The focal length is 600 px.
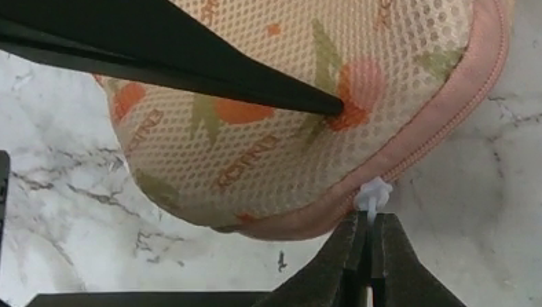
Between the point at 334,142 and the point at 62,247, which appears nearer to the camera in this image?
the point at 334,142

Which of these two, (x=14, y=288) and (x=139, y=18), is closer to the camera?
(x=139, y=18)

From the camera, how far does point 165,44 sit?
0.380 feet

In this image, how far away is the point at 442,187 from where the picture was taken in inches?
8.72

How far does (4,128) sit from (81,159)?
0.058m

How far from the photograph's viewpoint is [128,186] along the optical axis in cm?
30.5

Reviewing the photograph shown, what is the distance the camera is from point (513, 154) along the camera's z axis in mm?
207

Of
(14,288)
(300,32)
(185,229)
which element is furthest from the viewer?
(14,288)

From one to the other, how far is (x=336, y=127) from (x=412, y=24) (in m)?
0.033

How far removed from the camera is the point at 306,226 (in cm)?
15.7

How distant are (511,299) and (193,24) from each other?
0.511ft

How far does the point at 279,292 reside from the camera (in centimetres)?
9.4

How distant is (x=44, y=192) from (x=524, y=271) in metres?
0.244

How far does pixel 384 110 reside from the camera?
143 millimetres

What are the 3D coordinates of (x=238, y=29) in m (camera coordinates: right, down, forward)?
(-0.009, -0.039, 0.193)

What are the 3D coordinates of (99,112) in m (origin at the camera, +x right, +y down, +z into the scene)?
(-0.081, -0.020, 0.315)

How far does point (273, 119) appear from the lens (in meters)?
0.170

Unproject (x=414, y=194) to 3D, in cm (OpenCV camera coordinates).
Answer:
(5.6, 1.6, 22.8)

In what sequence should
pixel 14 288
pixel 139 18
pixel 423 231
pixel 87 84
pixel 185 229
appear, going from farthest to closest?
pixel 14 288 > pixel 87 84 > pixel 185 229 > pixel 423 231 > pixel 139 18

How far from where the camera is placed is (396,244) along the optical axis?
114mm

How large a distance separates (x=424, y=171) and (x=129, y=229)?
150 mm

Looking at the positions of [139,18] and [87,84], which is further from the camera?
[87,84]

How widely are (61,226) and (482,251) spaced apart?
215mm
